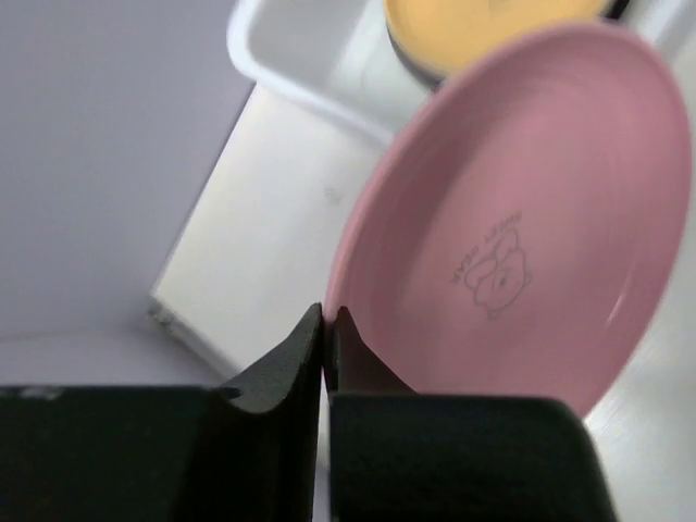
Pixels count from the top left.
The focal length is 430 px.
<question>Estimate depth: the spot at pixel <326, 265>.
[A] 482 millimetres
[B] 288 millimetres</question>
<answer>[A]</answer>
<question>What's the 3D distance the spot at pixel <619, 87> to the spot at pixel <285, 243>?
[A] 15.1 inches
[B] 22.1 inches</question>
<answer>[A]</answer>
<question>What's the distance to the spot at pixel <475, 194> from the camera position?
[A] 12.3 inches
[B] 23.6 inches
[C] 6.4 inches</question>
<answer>[C]</answer>
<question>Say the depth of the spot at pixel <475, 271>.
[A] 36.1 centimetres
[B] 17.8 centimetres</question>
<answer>[B]</answer>
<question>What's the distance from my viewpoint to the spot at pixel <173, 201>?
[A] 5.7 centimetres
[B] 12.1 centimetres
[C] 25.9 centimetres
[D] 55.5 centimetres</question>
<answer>[D]</answer>
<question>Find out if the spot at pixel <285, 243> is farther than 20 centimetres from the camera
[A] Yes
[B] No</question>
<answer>[A]</answer>
